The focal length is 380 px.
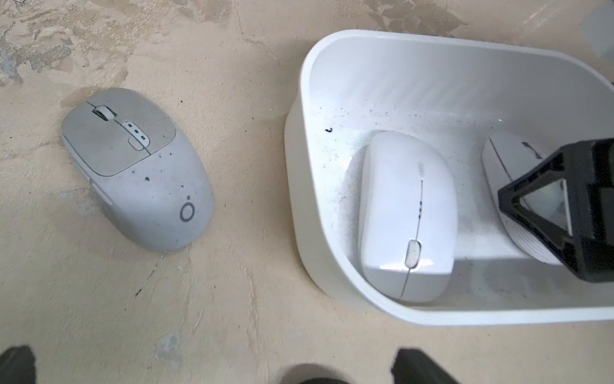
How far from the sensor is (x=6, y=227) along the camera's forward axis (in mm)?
184

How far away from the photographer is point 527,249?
0.308 meters

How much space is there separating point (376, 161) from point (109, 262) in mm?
180

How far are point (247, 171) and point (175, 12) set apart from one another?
13.7cm

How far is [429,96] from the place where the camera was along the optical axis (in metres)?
0.312

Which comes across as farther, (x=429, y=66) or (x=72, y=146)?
(x=429, y=66)

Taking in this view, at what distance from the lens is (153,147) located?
0.196 meters

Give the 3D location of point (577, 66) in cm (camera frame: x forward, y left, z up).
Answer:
(30.6, -18.2, 8.4)

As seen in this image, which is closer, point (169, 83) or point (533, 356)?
point (169, 83)

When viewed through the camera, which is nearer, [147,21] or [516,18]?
[147,21]

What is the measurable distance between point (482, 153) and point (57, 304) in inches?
12.57

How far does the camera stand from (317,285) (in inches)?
9.34

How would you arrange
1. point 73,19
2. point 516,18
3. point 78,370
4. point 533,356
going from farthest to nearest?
1. point 516,18
2. point 533,356
3. point 73,19
4. point 78,370

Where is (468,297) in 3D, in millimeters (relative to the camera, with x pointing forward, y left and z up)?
(280, -98, -61)

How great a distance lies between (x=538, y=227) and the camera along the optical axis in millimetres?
275

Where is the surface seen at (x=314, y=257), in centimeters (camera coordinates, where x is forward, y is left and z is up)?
(21.6, -0.2, -3.3)

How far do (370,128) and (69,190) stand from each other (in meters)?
0.217

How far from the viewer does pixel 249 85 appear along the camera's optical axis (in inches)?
10.98

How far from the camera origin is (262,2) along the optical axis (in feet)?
1.020

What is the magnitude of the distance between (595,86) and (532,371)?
0.185 meters

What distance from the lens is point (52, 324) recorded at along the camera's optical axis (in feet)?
0.597

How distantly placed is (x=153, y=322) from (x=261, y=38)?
0.700 feet

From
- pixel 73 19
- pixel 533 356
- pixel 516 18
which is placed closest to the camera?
pixel 73 19
